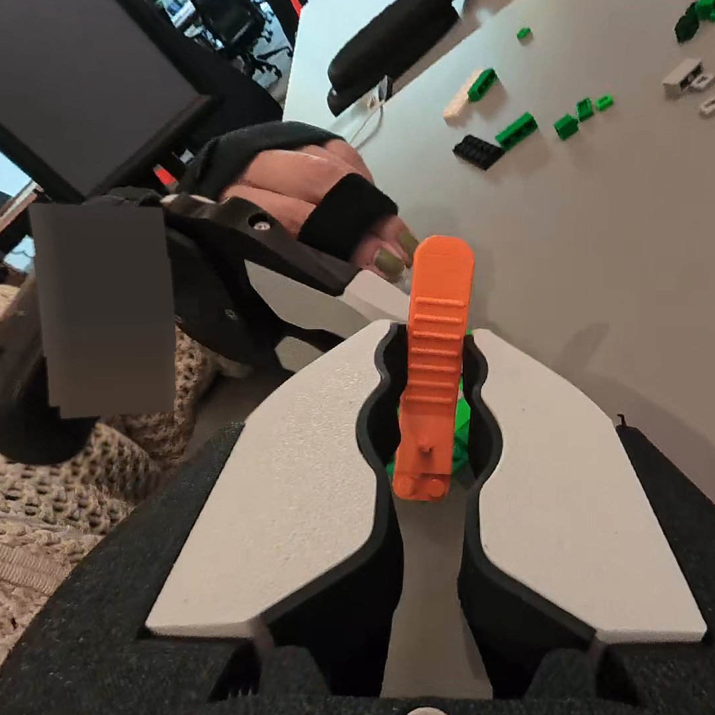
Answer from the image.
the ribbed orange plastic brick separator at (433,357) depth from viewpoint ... 0.141 m.
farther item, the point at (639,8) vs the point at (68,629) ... The point at (639,8).
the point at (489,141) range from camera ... 0.339 m.
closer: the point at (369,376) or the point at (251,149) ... The point at (369,376).
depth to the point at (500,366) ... 0.106 m.
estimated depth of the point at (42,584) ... 0.245 m.
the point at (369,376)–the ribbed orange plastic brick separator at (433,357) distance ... 0.040 m.
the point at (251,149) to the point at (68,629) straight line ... 0.199 m.
